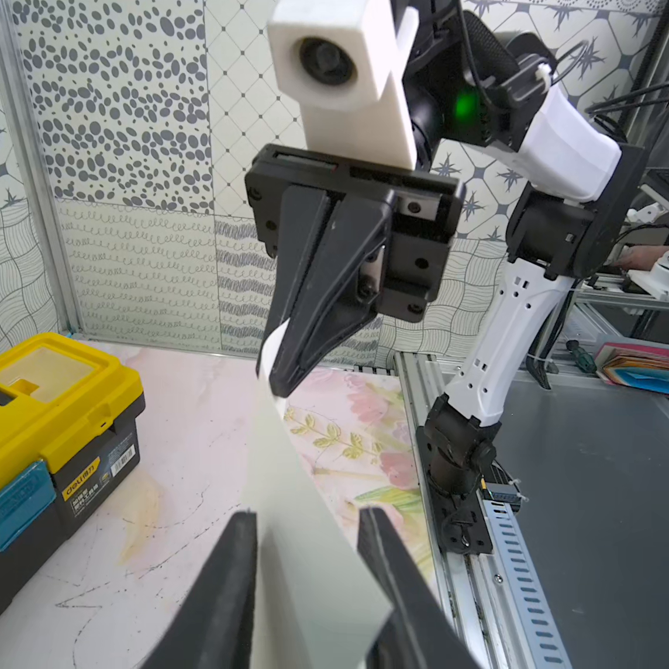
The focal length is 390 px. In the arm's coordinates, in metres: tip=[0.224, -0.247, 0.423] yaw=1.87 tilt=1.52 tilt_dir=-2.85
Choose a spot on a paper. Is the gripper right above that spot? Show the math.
Paper: at (300, 633)
Going straight down, the gripper lands at: (307, 532)
Offset right in the image: about -0.001 m
Offset up in the image: about -0.022 m
Image right, in the arm's axes = (cos(yaw), sin(yaw)) = (cos(1.87), sin(1.87)) = (-0.295, 0.956)
Image up, in the arm's axes = (-sin(yaw), cos(yaw)) = (-0.956, -0.295)
Move = offset right * image right + offset up * image up = -0.001 * (-0.295, 0.956) + (-0.022) * (-0.956, -0.295) = (0.021, 0.006) m
Goal = tip + move = (0.224, -0.247) + (0.021, 0.006) = (0.245, -0.241) m
Length of the move = sqrt(0.021^2 + 0.006^2) = 0.022 m
Lined up (within 0.02 m)? 0.022 >= 0.02, so no
